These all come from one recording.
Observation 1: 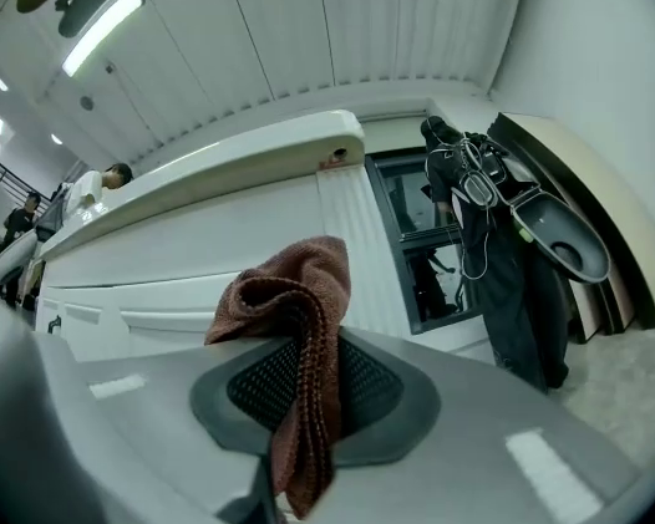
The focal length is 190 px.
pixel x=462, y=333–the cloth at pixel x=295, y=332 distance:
1295mm
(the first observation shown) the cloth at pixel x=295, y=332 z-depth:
104mm
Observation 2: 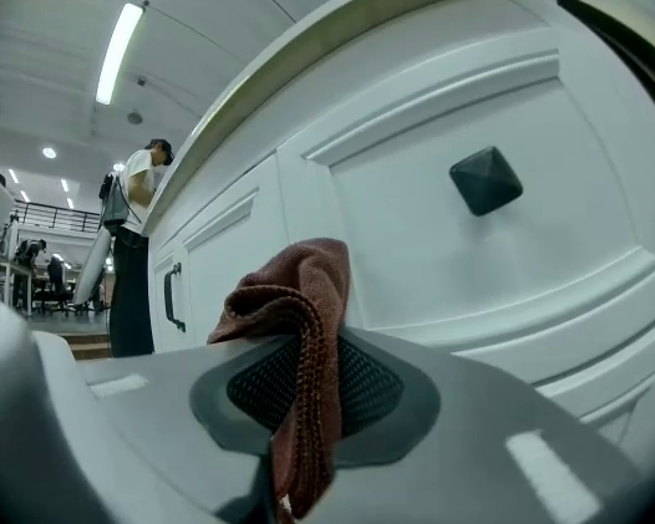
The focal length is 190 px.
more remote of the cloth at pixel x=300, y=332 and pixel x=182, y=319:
pixel x=182, y=319
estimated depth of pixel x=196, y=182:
280mm
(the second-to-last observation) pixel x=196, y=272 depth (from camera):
167mm
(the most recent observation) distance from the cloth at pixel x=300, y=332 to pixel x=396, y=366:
52mm
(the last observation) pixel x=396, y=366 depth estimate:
68mm
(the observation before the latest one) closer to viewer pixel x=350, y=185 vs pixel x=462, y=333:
pixel x=350, y=185
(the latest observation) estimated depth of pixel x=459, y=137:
90mm
